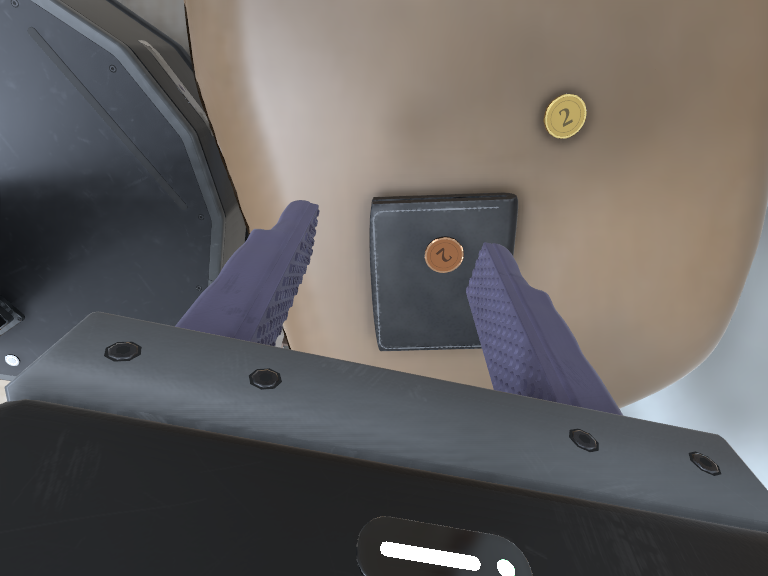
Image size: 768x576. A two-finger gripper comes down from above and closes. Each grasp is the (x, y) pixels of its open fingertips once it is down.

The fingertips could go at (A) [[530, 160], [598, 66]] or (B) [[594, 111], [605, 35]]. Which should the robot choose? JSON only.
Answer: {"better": "A", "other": "slips"}

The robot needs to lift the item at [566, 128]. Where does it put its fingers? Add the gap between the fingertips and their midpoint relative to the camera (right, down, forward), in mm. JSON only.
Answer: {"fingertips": [[543, 153], [583, 74]], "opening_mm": 46, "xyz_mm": [106, -102, 272]}

